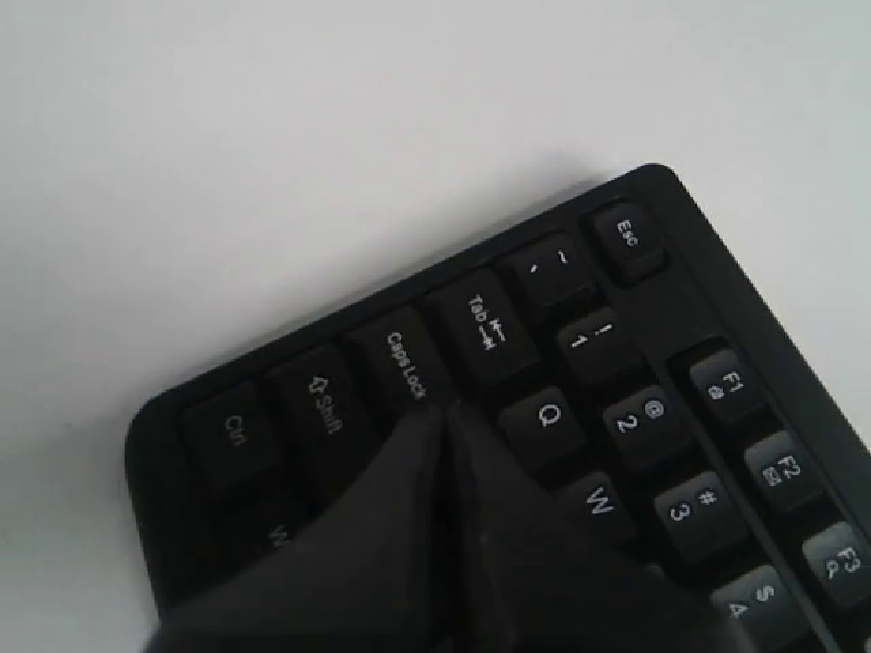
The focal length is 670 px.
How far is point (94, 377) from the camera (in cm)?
15.8
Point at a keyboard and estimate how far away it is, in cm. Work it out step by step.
Pixel: (603, 327)
Endpoints: (143, 408), (836, 408)
Apparent size = 836 - 143 = 693 px
Actual size ~ 14.4 cm
Distance from the camera = focal length * actual size / apparent size = 670 * 14.4 / 693 = 13.9 cm
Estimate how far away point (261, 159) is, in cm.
17.8
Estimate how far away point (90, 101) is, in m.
0.183
